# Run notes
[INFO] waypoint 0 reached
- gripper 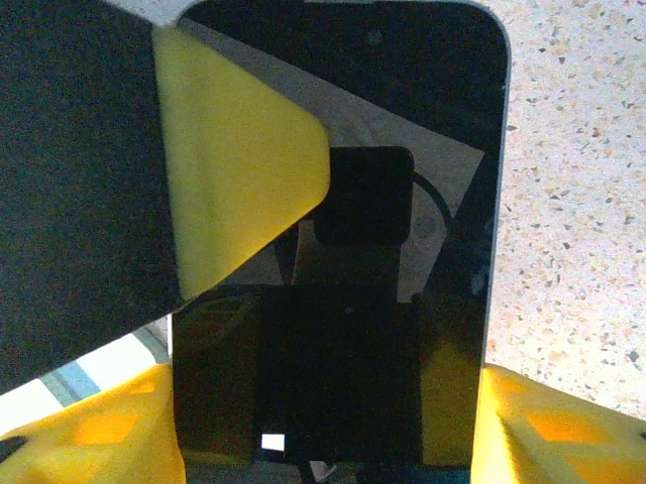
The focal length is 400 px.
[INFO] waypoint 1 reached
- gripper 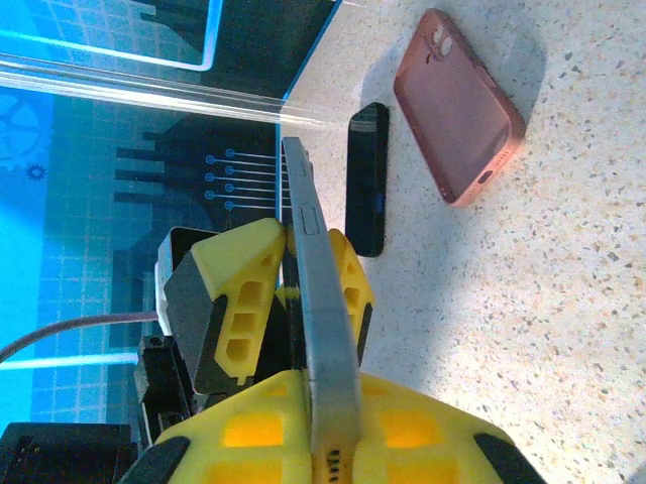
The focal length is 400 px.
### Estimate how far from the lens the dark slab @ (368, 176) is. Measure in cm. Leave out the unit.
38.9

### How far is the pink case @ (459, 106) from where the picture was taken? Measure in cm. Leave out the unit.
27.6

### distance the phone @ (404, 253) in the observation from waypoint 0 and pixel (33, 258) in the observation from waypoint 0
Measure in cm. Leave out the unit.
6.4

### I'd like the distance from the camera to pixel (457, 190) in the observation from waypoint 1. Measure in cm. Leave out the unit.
27.6

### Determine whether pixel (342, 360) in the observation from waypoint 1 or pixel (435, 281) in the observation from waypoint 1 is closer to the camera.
pixel (342, 360) in the observation from waypoint 1

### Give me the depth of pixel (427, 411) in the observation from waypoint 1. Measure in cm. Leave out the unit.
7.2

